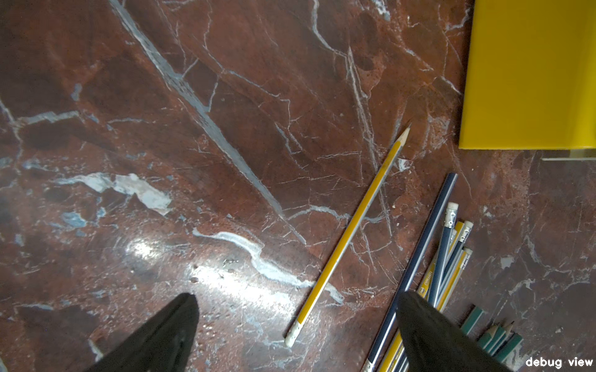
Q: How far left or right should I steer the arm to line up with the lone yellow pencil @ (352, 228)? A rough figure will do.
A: right 4 cm
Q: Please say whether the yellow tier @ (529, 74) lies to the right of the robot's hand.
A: yep
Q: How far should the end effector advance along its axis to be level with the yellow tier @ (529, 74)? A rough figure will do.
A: ~8 cm
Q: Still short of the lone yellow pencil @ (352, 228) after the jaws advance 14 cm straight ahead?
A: nope
